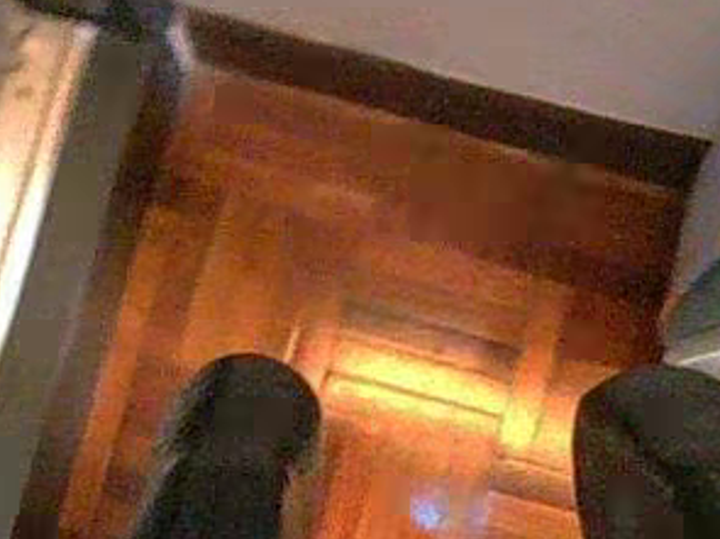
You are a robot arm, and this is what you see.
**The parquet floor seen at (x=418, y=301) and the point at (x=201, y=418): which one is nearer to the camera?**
The point at (x=201, y=418).

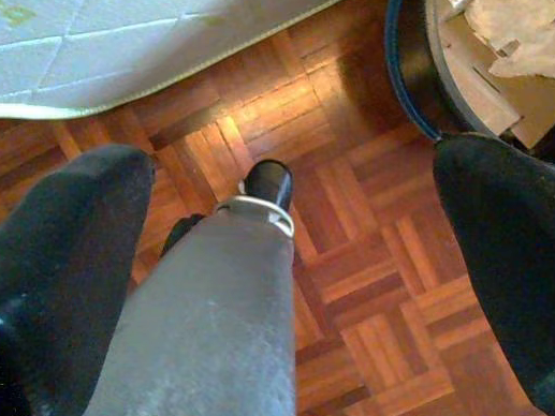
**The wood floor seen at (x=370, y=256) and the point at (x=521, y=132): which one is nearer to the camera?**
The point at (x=521, y=132).

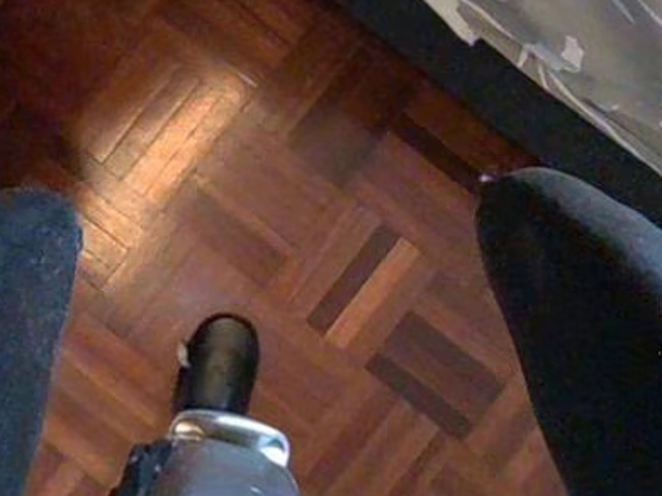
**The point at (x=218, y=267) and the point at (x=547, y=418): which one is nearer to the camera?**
The point at (x=547, y=418).

